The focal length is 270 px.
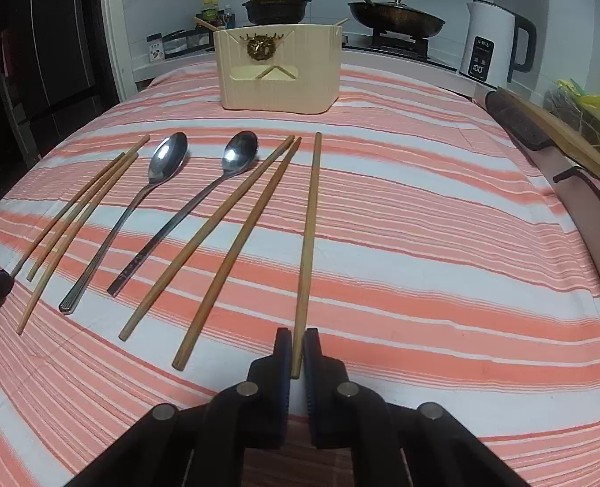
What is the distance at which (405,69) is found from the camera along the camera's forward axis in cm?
52.2

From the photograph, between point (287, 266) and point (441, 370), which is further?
point (287, 266)

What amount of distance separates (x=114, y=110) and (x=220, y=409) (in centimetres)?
67.6

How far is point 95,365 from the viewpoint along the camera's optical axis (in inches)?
4.18

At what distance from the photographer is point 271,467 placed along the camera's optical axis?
83 millimetres

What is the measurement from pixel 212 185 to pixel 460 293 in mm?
198

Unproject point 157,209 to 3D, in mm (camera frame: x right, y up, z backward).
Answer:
(-114, 29, -195)

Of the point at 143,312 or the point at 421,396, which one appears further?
the point at 143,312

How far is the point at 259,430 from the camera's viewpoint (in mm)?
60

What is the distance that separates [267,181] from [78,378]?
19.6 cm

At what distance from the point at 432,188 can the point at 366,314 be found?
0.142m

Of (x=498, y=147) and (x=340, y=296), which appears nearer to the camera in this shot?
(x=340, y=296)

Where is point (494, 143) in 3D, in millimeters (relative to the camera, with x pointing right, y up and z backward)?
(276, 148, -293)

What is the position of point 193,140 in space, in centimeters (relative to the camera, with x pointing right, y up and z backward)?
(-12.2, 12.1, -28.1)

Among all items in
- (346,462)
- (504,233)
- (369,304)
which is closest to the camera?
(346,462)

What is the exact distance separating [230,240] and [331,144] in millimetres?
156

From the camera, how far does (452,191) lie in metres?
0.214

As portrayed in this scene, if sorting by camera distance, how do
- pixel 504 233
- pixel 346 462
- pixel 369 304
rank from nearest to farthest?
pixel 346 462 → pixel 369 304 → pixel 504 233

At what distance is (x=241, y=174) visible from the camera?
226 mm

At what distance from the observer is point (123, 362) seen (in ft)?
0.361

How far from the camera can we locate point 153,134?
1.013 ft

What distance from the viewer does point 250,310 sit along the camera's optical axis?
137 millimetres
